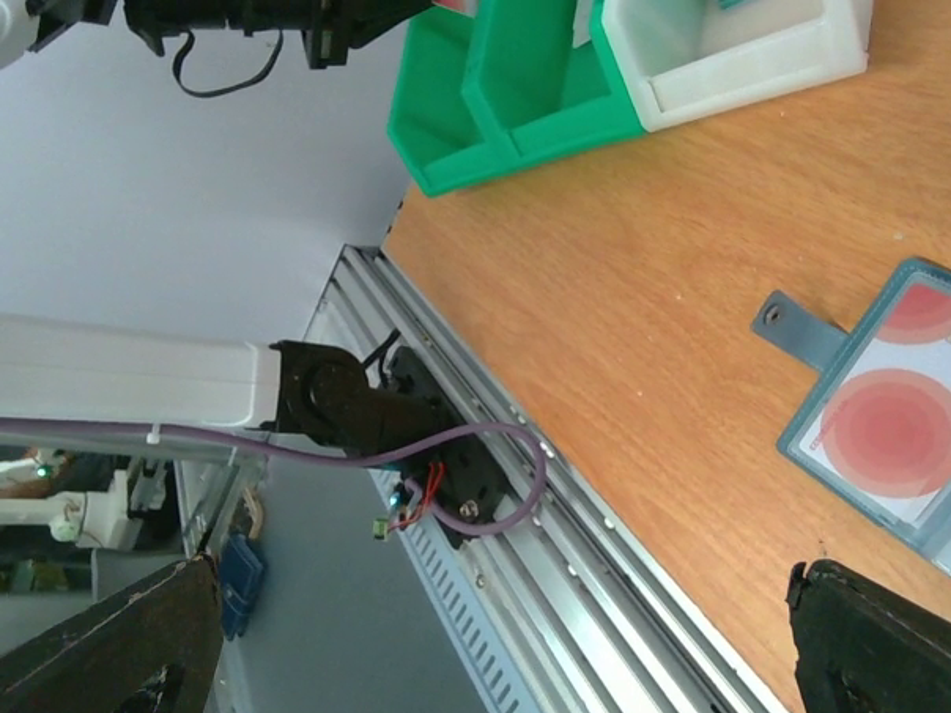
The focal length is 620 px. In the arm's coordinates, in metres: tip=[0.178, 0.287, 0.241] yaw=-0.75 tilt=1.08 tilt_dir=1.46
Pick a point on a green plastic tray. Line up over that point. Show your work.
Green plastic tray: pixel (498, 98)
Going straight down, the gripper lands at: (943, 587)
Error right in the image ≈ -0.186 m
Error up in the image ≈ 0.326 m
Image right, in the arm's axes = (cos(yaw), sin(yaw)) = (cos(-0.75), sin(-0.75)) = (0.732, -0.682)
Image up, in the arm's axes = (-sin(yaw), cos(yaw)) = (0.682, 0.732)
Move = error right × image right + error up × image up = -0.186 × (0.732, -0.682) + 0.326 × (0.682, 0.732) = (0.086, 0.365) m
Target = tip + move = (0.178, 0.287) + (0.086, 0.365) = (0.264, 0.652) m
Length of the move = √(0.086² + 0.365²) = 0.375 m
Lined up to begin with (within 0.02 m)? 0.375 ≥ 0.02, so no
